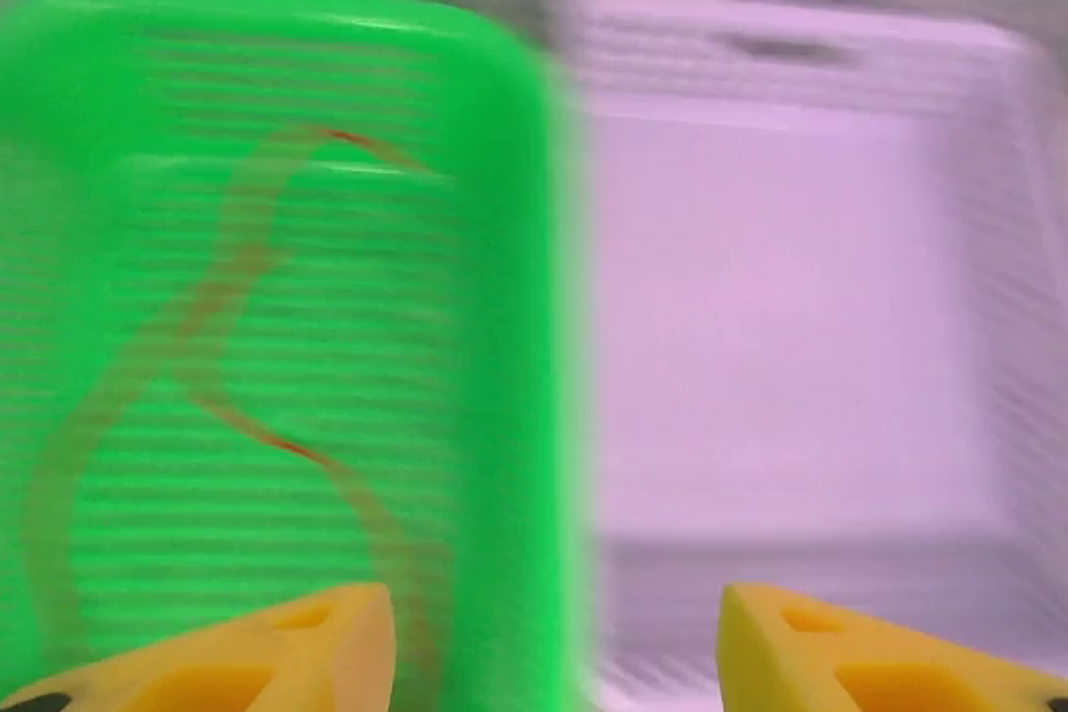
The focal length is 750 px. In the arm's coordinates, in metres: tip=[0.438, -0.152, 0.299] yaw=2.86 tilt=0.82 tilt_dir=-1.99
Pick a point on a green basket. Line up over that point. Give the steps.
Green basket: pixel (105, 103)
Going straight down, the gripper lands at: (472, 629)
Error right in the image ≈ -0.188 m
Error up in the image ≈ 0.237 m
Image right, in the arm's axes = (cos(yaw), sin(yaw)) = (cos(2.86), sin(2.86)) = (-0.961, 0.278)
Image up, in the arm's axes = (-sin(yaw), cos(yaw)) = (-0.278, -0.961)
Move = error right × image right + error up × image up = -0.188 × (-0.961, 0.278) + 0.237 × (-0.278, -0.961) = (0.115, -0.280) m
Goal = tip + move = (0.438, -0.152) + (0.115, -0.280) = (0.553, -0.432) m
Distance to move = √(0.115² + (-0.280)²) = 0.303 m
Lined up already (within 0.02 m)? 0.303 ≥ 0.02, so no
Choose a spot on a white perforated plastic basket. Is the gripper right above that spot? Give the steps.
White perforated plastic basket: pixel (859, 366)
Going straight down, the gripper lands at: (472, 629)
Error right in the image ≈ 0.214 m
Error up in the image ≈ 0.139 m
Image right, in the arm's axes = (cos(yaw), sin(yaw)) = (cos(2.86), sin(2.86)) = (-0.961, 0.278)
Image up, in the arm's axes = (-sin(yaw), cos(yaw)) = (-0.278, -0.961)
Move = error right × image right + error up × image up = 0.214 × (-0.961, 0.278) + 0.139 × (-0.278, -0.961) = (-0.244, -0.074) m
Goal = tip + move = (0.438, -0.152) + (-0.244, -0.074) = (0.194, -0.226) m
Distance to move = √((-0.244)² + (-0.074)²) = 0.255 m
Lined up (within 0.02 m)? 0.255 ≥ 0.02, so no
